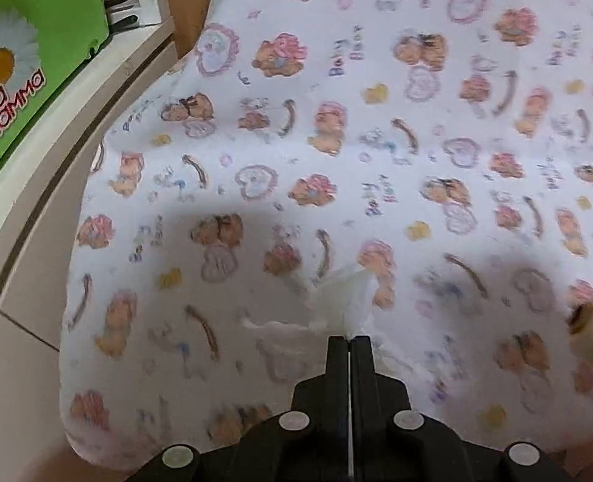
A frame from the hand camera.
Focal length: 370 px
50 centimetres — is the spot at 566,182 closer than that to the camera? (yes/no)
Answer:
yes
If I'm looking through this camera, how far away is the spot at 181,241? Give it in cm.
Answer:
25.1 centimetres
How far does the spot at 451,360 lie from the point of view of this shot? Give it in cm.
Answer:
19.3 centimetres
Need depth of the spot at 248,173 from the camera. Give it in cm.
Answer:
28.3 centimetres
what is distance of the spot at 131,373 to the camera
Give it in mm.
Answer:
198 millimetres
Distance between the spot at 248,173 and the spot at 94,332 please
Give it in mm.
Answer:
161 millimetres
